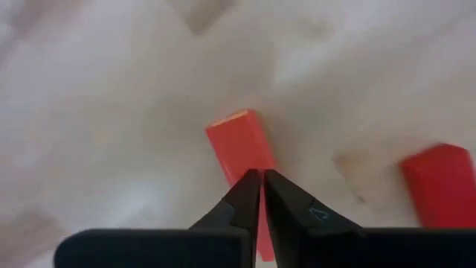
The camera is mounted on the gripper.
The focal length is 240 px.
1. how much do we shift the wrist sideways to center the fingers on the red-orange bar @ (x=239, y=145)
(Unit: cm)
left: 1.0 cm
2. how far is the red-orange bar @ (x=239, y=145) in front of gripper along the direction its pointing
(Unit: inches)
0.4 in
